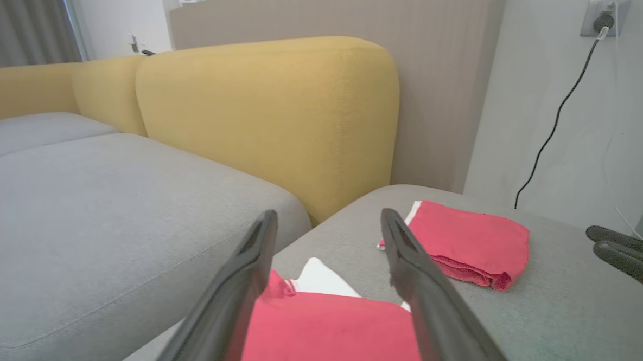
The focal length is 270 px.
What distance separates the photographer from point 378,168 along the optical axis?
0.744m

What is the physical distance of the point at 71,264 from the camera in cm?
38.4

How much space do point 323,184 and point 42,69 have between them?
2.367m

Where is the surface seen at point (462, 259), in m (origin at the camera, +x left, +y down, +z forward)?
(-0.163, 0.092, 0.297)

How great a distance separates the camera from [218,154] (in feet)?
2.964

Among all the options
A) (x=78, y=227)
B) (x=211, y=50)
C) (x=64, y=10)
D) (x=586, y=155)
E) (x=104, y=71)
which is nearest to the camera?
(x=78, y=227)

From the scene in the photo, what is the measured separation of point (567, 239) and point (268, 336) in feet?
1.476

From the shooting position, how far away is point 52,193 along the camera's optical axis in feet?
1.962

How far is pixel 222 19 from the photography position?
3.814 feet

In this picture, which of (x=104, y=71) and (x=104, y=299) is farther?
(x=104, y=71)

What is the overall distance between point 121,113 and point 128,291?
1306 mm

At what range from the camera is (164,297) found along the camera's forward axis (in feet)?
1.287

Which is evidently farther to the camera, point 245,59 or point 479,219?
point 245,59

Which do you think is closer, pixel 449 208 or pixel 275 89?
pixel 449 208

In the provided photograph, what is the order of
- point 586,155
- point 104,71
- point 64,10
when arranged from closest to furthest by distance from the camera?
point 586,155 < point 104,71 < point 64,10

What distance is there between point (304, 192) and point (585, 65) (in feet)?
2.465

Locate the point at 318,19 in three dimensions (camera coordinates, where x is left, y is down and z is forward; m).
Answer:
(0.010, -0.521, 0.881)

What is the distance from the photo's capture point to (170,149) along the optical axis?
0.932m

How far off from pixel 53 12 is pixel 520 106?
3.519 m

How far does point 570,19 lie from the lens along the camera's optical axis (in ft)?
1.997

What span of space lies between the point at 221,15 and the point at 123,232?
1064mm

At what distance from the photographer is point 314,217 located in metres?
0.709

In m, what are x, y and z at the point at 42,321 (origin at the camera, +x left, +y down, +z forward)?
(0.354, 0.177, 0.312)
